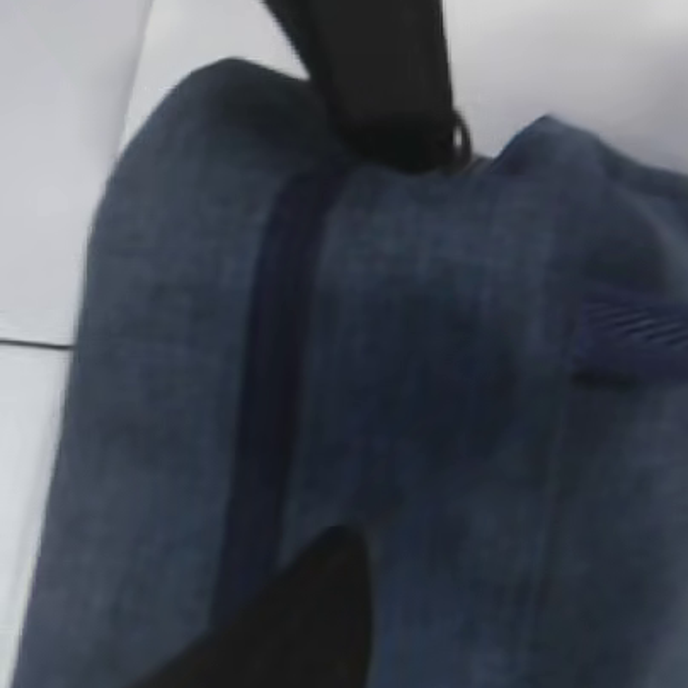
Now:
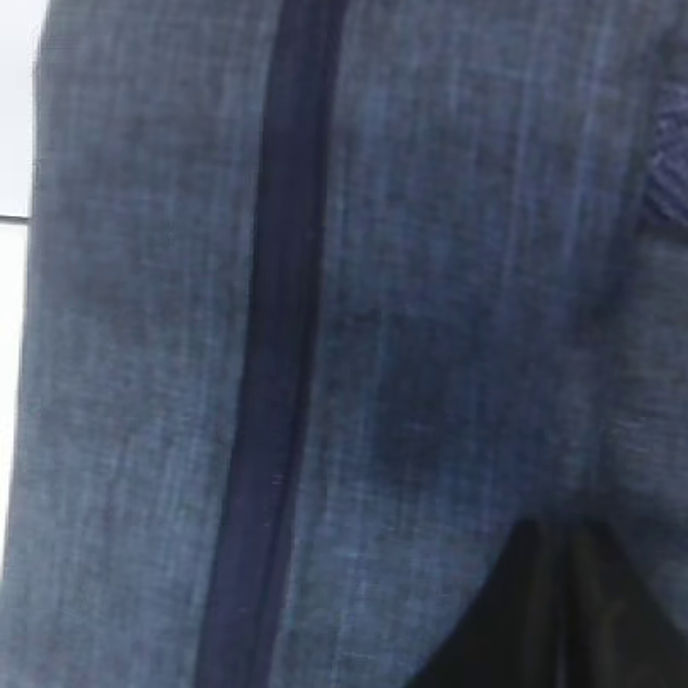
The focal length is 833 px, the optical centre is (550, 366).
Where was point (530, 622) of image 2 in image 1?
on the gripper
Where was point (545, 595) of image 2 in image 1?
on the gripper
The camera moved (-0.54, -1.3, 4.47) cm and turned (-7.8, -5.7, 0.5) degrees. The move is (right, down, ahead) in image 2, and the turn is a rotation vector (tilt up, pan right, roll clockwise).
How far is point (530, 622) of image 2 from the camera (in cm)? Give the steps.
Same point in image 1: it moves with the camera, so can't triangulate
Depth by eye ≈ 8.9 cm
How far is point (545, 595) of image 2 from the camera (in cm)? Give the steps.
Same point in image 1: it moves with the camera, so can't triangulate
Depth by eye ≈ 9.6 cm
